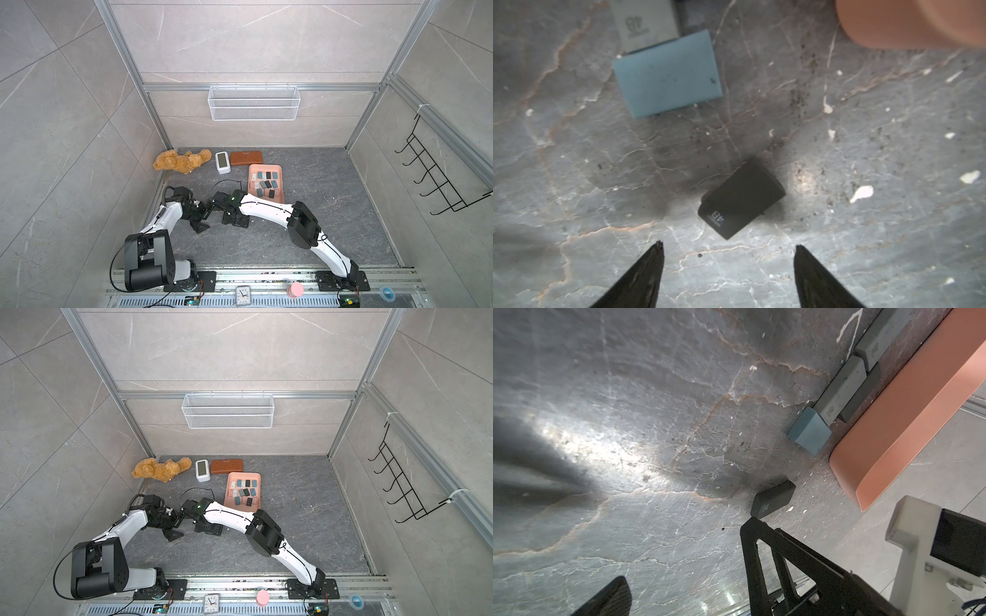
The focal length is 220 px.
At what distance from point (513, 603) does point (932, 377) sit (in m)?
0.336

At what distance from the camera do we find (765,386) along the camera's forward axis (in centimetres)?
12.4

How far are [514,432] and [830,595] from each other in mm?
143

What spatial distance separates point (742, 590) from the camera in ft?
1.121

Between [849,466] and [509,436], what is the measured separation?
242 millimetres

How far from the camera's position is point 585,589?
127 mm

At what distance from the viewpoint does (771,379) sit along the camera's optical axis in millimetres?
124

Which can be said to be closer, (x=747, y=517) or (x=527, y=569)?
(x=527, y=569)

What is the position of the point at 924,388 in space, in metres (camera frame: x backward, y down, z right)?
(-0.205, -0.064, 0.172)

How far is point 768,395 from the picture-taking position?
0.129m

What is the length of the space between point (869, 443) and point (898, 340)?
85mm

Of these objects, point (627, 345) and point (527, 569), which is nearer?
point (627, 345)

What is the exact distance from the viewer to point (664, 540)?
0.146 metres

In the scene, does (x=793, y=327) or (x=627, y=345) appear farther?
(x=793, y=327)

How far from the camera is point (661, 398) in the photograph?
0.091 metres

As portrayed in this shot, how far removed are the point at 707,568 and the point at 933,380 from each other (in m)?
0.271

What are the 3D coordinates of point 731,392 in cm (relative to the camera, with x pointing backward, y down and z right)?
(-11.1, -3.3, -0.4)

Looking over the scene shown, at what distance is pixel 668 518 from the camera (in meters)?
0.137

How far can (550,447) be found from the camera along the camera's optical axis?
3.02 inches

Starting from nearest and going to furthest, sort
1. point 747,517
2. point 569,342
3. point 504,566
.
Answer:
point 569,342
point 504,566
point 747,517

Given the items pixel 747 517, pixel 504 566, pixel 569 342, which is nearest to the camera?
pixel 569 342

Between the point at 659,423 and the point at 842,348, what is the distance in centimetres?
12.9

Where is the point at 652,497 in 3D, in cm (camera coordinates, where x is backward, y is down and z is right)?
(-11.9, 1.8, -4.8)
